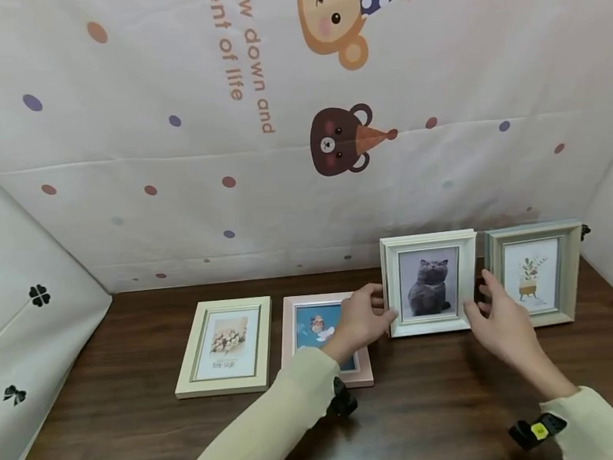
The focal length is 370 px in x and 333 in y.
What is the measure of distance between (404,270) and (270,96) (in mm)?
365

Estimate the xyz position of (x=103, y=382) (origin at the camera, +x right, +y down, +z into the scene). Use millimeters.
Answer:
(-338, 282, 632)

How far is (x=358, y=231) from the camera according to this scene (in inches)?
26.64

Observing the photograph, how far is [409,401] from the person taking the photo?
0.561 m

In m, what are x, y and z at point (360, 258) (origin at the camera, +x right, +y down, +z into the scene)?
(0.109, 0.062, 0.743)

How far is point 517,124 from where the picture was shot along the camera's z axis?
0.531m

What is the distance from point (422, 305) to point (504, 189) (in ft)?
0.866

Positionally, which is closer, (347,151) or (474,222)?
(347,151)

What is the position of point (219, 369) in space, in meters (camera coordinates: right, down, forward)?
(-0.144, 0.254, 0.622)

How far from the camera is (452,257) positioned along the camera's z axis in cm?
59.0

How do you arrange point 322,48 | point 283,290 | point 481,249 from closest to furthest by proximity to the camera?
point 322,48, point 481,249, point 283,290

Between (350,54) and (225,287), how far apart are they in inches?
22.05

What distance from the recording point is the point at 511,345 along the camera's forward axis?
1.472 ft

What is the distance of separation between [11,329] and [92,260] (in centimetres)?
17.0

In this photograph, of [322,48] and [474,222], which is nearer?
[322,48]

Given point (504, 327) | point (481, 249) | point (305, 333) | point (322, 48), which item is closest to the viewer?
point (322, 48)

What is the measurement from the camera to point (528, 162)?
586mm

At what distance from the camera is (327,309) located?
69.9 cm

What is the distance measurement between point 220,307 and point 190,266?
10.7 centimetres

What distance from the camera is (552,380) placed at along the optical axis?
417 mm

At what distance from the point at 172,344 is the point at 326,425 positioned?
0.300 meters

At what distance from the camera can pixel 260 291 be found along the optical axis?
2.467 feet
